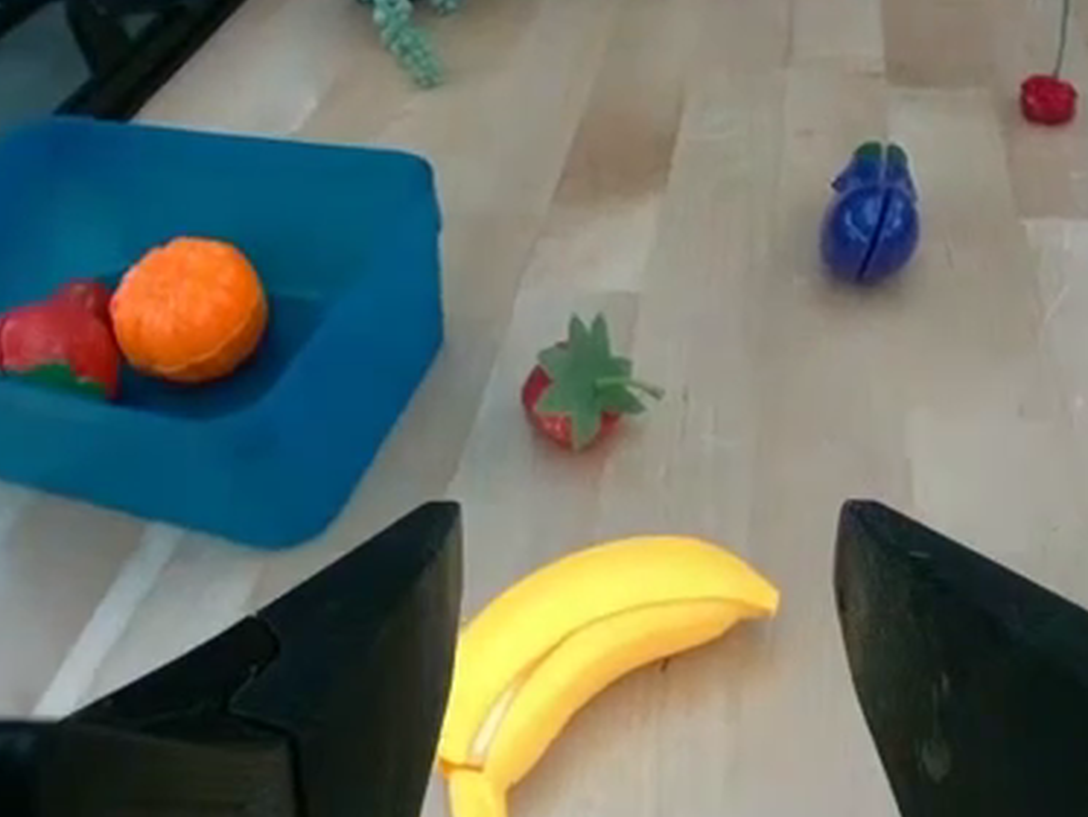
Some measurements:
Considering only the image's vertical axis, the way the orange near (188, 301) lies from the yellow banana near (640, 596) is up.
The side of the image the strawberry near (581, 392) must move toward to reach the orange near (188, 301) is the left.
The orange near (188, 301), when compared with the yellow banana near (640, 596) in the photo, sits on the left.
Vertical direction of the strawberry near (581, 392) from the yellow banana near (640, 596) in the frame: up
